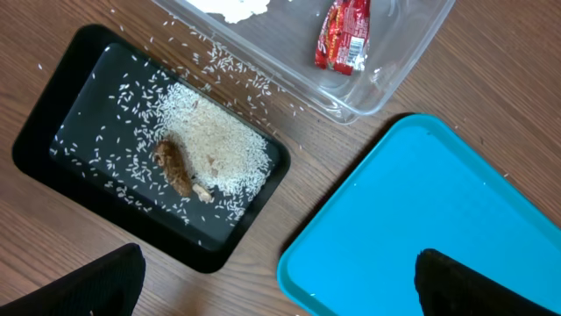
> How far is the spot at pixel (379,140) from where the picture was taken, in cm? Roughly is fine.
37 centimetres
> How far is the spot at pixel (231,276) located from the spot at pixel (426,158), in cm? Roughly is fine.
31 centimetres
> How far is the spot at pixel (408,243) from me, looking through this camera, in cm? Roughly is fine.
39 centimetres
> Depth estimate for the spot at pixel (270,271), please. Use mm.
389 millimetres
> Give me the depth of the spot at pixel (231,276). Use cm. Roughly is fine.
39 centimetres
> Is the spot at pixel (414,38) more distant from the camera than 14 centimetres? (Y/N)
Y
